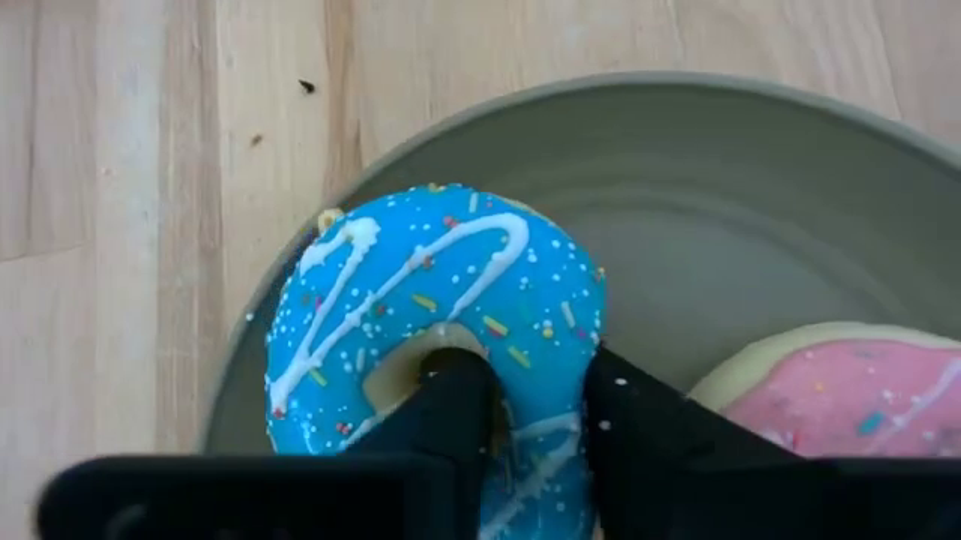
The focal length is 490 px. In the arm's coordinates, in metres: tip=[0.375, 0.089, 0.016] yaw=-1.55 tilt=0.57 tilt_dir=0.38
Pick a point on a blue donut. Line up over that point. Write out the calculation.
Blue donut: pixel (431, 317)
Spot straight below the gripper: (528, 354)
Gap right in the picture ≈ -0.013 m
Gap up in the picture ≈ 0.006 m
Picture right, in the arm's axes = (cos(yaw), sin(yaw)) = (cos(-1.55), sin(-1.55)) = (0.021, -1.000)
Picture up, in the arm's axes = (-sin(yaw), cos(yaw)) = (1.000, 0.021)
Move = gap right * picture right + gap up * picture up = -0.013 * (0.021, -1.000) + 0.006 * (1.000, 0.021) = (0.006, 0.013) m
Goal = tip + move = (0.375, 0.089) + (0.006, 0.013) = (0.381, 0.102) m
Distance to move = sqrt(0.006^2 + 0.013^2) = 0.014 m
Lined up before the move (within 0.02 m)? 0.014 < 0.02, so yes
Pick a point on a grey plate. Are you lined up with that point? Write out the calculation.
Grey plate: pixel (721, 195)
Spot straight below the gripper: (528, 354)
Gap right in the picture ≈ 0.046 m
Gap up in the picture ≈ 0.036 m
Picture right, in the arm's axes = (cos(yaw), sin(yaw)) = (cos(-1.55), sin(-1.55)) = (0.021, -1.000)
Picture up, in the arm's axes = (-sin(yaw), cos(yaw)) = (1.000, 0.021)
Move = gap right * picture right + gap up * picture up = 0.046 * (0.021, -1.000) + 0.036 * (1.000, 0.021) = (0.037, -0.045) m
Goal = tip + move = (0.375, 0.089) + (0.037, -0.045) = (0.412, 0.044) m
Distance to move = sqrt(0.037^2 + (-0.045)^2) = 0.058 m
Lined up (within 0.02 m)? 0.058 >= 0.02, so no
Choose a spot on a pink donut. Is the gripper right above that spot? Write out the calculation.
Pink donut: pixel (843, 396)
Spot straight below the gripper: (528, 354)
Gap right in the picture ≈ 0.058 m
Gap up in the picture ≈ -0.008 m
Picture right, in the arm's axes = (cos(yaw), sin(yaw)) = (cos(-1.55), sin(-1.55)) = (0.021, -1.000)
Picture up, in the arm's axes = (-sin(yaw), cos(yaw)) = (1.000, 0.021)
Move = gap right * picture right + gap up * picture up = 0.058 * (0.021, -1.000) + (-0.008) * (1.000, 0.021) = (-0.007, -0.058) m
Goal = tip + move = (0.375, 0.089) + (-0.007, -0.058) = (0.368, 0.031) m
Distance to move = sqrt((-0.007)^2 + (-0.058)^2) = 0.058 m
Lined up (within 0.02 m)? 0.058 >= 0.02, so no
